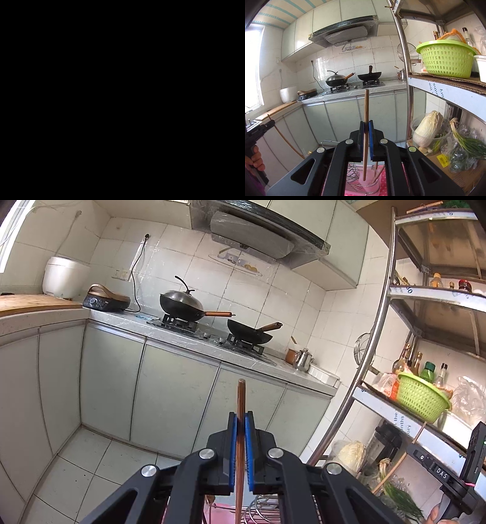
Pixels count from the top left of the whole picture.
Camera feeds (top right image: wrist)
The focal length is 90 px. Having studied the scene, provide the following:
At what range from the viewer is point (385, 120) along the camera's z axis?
1004 mm

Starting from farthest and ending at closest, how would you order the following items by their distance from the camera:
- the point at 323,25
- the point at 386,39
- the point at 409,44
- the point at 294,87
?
the point at 386,39 → the point at 294,87 → the point at 323,25 → the point at 409,44

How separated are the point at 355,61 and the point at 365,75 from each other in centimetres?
48.5

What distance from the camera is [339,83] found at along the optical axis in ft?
3.828

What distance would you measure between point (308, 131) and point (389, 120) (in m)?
1.094

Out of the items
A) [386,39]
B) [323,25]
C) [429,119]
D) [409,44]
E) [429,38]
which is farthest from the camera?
[386,39]

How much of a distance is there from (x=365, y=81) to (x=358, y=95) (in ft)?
0.997

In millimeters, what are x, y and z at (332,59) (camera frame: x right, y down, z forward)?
(-563, -672, 1394)

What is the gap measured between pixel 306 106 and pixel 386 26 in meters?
1.470

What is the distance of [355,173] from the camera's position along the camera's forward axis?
0.333 m

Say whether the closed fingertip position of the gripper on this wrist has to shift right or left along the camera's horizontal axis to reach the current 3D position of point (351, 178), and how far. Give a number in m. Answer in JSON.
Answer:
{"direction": "left", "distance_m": 0.069}

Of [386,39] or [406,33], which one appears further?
[386,39]

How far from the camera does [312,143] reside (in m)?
1.094

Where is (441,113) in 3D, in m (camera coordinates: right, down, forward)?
(0.671, 0.123, 0.619)

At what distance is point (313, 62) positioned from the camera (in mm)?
1419

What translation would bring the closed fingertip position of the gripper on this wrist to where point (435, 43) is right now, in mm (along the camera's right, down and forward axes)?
(151, -159, 0)

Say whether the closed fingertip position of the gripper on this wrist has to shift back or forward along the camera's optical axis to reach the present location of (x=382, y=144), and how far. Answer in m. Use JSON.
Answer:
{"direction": "back", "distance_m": 0.053}

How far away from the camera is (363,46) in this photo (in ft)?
4.295

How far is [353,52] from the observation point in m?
1.347

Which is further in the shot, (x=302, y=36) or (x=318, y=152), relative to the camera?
(x=302, y=36)

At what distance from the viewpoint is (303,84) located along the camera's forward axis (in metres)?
1.548

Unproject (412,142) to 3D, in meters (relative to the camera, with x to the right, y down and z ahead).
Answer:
(0.277, 0.256, 0.458)

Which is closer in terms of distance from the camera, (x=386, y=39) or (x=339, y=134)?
(x=339, y=134)

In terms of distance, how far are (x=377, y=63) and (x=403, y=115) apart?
87.4 cm

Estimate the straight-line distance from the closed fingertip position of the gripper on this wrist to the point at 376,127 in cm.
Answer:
95.8

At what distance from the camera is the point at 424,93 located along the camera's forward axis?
2.892 ft

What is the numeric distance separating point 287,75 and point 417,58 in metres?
1.960
